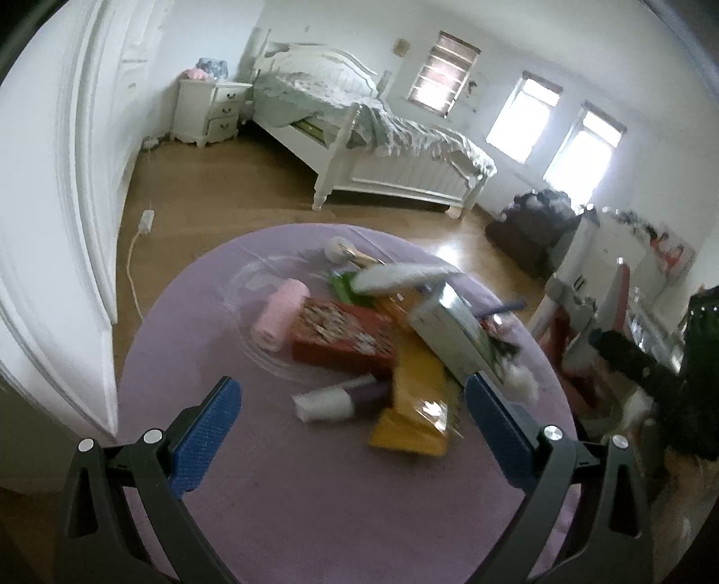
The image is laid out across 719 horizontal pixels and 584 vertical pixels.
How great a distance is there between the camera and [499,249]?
2.60m

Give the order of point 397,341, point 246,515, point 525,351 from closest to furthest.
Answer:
point 246,515, point 397,341, point 525,351

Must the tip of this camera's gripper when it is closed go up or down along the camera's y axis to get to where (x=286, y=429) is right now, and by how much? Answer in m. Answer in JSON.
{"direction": "down", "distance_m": 0.061}

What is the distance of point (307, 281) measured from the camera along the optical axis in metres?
0.30

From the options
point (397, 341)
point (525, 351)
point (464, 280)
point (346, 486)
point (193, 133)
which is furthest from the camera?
point (193, 133)

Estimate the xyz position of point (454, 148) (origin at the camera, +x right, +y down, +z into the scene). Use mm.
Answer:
(786, -1174, 1806)

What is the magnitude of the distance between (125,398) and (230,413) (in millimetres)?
129

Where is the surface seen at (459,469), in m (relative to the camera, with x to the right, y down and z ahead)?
(0.097, 0.155, 0.206)

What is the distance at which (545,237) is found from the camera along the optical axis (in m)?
2.24

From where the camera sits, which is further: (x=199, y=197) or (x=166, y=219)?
(x=199, y=197)

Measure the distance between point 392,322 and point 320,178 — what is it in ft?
4.89

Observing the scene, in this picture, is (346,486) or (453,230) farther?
(453,230)

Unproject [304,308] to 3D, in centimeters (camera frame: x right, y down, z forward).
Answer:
(-4.2, 0.7, 23.3)

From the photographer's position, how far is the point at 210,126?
1.77 m

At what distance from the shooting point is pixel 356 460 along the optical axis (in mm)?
186

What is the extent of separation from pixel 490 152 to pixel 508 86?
114.6 cm

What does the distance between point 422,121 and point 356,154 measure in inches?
110.30

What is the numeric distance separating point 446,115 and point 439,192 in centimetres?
224.7

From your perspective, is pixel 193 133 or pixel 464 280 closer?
pixel 464 280

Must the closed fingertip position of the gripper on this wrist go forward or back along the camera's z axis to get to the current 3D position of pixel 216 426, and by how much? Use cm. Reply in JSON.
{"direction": "back", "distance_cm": 4.8}

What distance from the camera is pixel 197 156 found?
5.512ft

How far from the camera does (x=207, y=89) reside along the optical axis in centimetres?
148.3

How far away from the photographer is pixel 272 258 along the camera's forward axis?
307mm

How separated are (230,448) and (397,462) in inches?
5.13

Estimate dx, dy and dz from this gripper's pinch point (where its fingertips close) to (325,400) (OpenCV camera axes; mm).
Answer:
(-21, 41, 70)

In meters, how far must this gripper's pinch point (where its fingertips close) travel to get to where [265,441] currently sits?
0.10

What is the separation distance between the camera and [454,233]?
2337 millimetres
